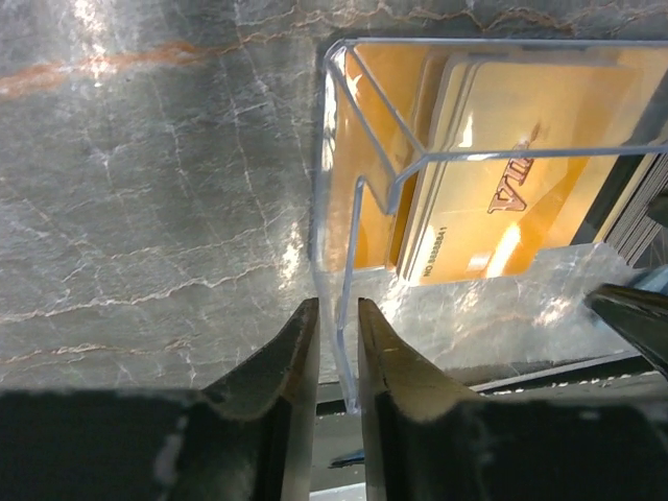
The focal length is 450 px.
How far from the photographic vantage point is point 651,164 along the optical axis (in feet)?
0.578

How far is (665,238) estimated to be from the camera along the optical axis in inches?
8.32

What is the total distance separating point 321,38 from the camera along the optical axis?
0.122 metres

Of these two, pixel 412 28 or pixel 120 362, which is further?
pixel 120 362

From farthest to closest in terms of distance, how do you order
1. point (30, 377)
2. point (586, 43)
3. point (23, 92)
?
point (30, 377)
point (586, 43)
point (23, 92)

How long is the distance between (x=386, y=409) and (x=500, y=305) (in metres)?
0.194

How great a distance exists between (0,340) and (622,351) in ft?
1.215

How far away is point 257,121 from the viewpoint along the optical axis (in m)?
0.134

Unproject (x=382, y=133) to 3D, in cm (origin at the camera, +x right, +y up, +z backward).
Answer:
(1.4, 3.4, -13.2)

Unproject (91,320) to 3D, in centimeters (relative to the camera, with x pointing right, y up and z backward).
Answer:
(-9.2, -2.7, -17.3)

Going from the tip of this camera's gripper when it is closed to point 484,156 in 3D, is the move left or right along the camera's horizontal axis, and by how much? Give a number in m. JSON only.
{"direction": "right", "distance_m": 0.045}

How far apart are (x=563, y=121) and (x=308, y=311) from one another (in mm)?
104

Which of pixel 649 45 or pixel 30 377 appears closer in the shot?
pixel 649 45

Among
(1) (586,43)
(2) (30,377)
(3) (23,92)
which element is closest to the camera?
(3) (23,92)

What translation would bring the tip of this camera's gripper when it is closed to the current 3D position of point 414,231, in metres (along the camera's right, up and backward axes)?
(0.026, 0.026, -0.006)

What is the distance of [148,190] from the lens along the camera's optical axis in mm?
141

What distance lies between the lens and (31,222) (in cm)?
13.9

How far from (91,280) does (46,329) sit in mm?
31

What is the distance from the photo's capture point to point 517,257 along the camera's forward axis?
179mm

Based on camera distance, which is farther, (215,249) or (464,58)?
(215,249)

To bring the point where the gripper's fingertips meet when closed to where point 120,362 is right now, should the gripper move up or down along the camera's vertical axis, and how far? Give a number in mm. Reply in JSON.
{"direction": "down", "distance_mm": 29}

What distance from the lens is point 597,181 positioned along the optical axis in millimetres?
175

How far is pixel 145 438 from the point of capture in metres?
0.032

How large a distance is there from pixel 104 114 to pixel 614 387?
41.2 cm

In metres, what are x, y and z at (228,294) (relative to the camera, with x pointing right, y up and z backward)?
(-0.042, -0.018, -0.182)

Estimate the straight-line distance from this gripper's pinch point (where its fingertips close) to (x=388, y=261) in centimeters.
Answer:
3.8

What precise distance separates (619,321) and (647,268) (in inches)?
4.93
